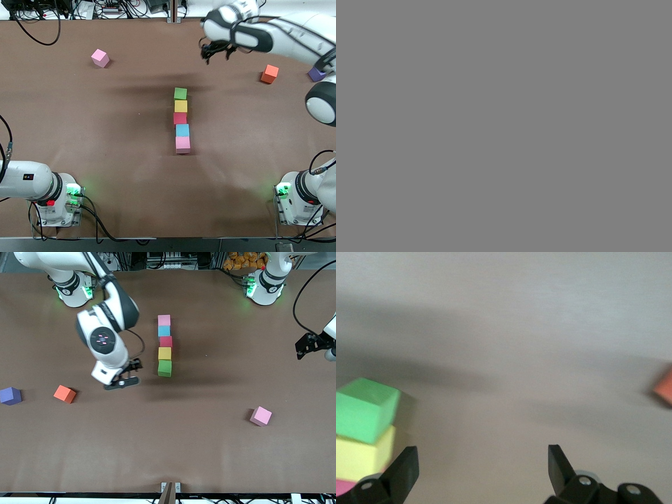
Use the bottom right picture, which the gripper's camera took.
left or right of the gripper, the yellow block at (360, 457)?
Going by the photo, left.

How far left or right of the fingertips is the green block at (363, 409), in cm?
Around 16.0 centimetres left.

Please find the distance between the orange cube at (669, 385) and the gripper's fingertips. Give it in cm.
31.8 centimetres away.

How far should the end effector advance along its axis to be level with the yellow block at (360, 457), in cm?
Around 12.2 centimetres forward.

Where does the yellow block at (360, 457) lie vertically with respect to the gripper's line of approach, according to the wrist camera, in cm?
Move 7.4 centimetres down.

